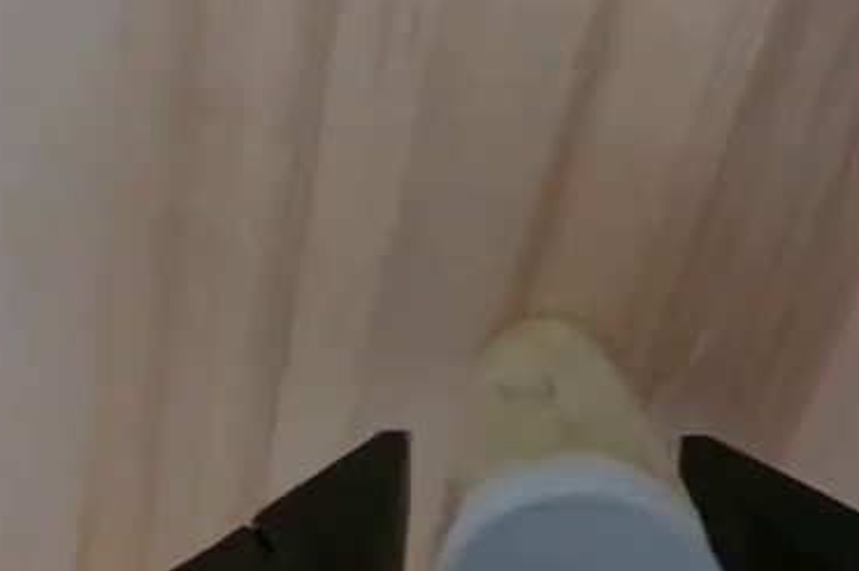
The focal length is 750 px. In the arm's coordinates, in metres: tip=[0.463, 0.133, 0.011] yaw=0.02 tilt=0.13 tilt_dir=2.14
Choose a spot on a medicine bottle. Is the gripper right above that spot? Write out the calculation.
Medicine bottle: pixel (565, 548)
Where the gripper would land: (560, 477)
Gap right in the picture ~ -0.001 m
Gap up in the picture ~ 0.016 m (measured parallel to the ground, though from here the point appears below the landing spot)
Picture right, in the arm's axes = (cos(yaw), sin(yaw)) = (cos(0.02), sin(0.02)) = (1.000, 0.020)
Picture up, in the arm's axes = (-sin(yaw), cos(yaw)) = (-0.020, 1.000)
Move = gap right * picture right + gap up * picture up = -0.001 * (1.000, 0.020) + 0.016 * (-0.020, 1.000) = (-0.001, 0.016) m
New position = tip + move = (0.463, 0.133) + (-0.001, 0.016) = (0.462, 0.149) m
Distance to move = sqrt((-0.001)**2 + 0.016**2) = 0.016 m
Lined up (within 0.02 m)? 0.016 < 0.02, so yes
